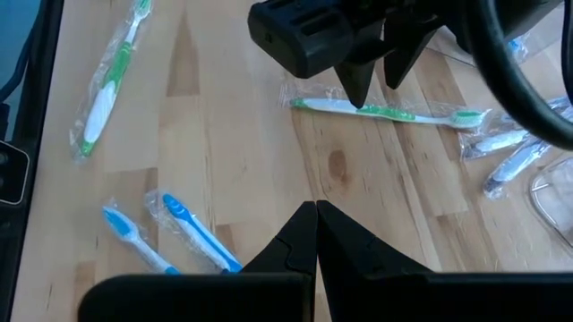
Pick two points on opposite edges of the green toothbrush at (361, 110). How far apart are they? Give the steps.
True size ≈ 18.9 cm
Endpoints: (291, 105), (482, 121)
Size in pixels = sqrt((482 - 291)^2 + (121 - 105)^2) = 192 px
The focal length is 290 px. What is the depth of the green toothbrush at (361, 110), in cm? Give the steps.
Depth = focal length * true size / size in pixels = 290 * 18.9 / 192 = 28.5 cm
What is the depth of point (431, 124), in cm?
28.6
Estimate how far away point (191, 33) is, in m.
0.300
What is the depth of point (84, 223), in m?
0.218
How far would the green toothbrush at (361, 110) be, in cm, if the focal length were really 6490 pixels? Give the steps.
Depth = focal length * true size / size in pixels = 6490 * 18.9 / 192 = 638.9 cm
